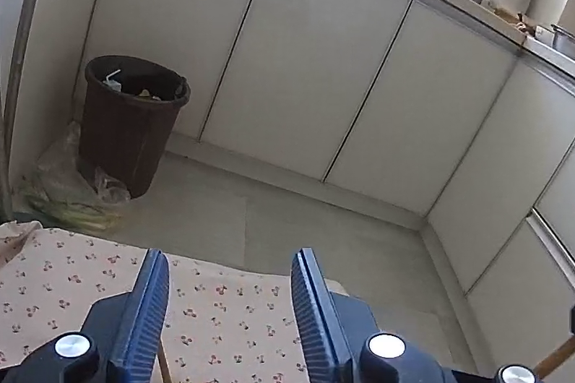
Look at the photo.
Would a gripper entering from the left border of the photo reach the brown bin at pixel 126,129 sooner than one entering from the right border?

Yes.

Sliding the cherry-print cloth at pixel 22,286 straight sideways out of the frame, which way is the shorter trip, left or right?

Left.

